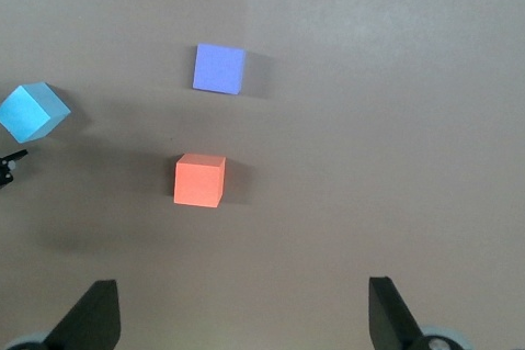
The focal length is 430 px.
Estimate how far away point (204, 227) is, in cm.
67.7
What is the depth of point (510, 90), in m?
0.619
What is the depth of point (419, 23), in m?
0.605
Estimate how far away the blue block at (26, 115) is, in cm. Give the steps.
True span ≈ 8.0 cm
Opposite edges: (9, 132), (52, 92)
Span in the image = sqrt((52 - 9)^2 + (132 - 92)^2) = 59 px
Distance from the camera = focal length * true span / span in the image = 430 * 8.0 / 59 = 58.3 cm
